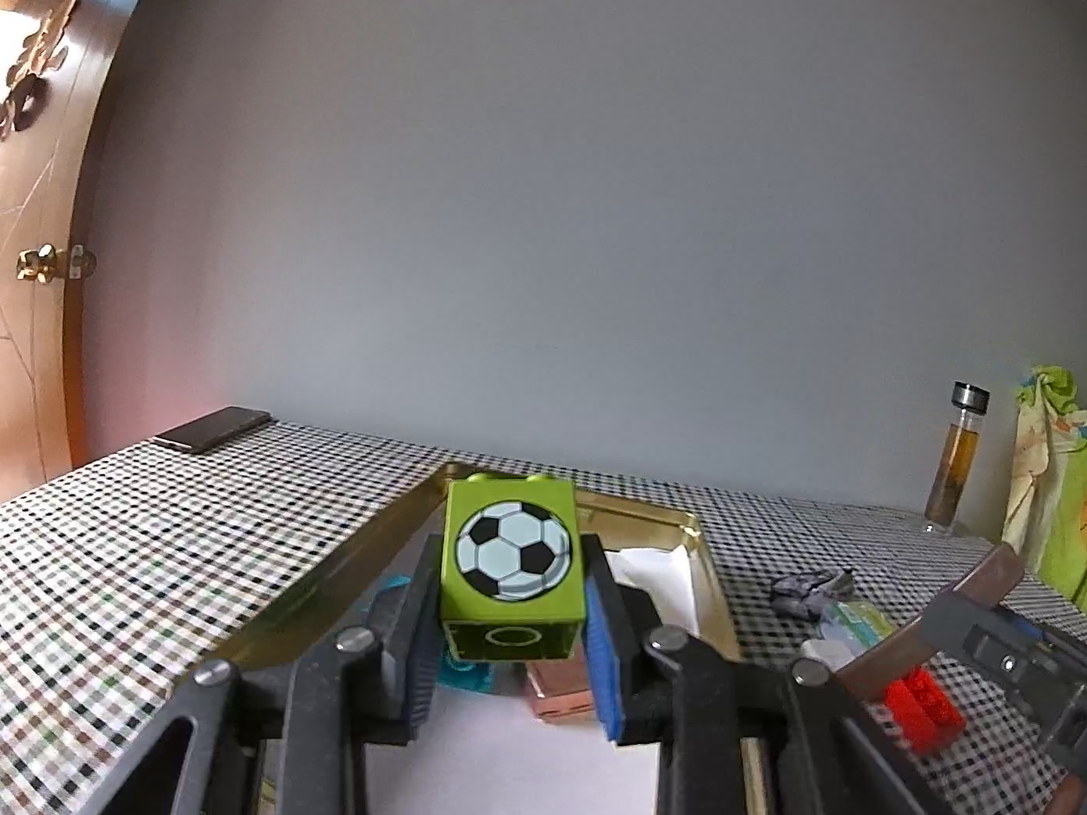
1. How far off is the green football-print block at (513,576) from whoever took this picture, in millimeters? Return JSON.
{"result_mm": 100}
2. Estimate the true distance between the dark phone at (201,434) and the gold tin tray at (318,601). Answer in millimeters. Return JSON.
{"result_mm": 359}
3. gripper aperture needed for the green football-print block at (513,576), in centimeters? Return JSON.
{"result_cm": 3}
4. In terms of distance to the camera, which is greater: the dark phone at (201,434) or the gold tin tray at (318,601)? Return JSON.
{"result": "dark phone"}
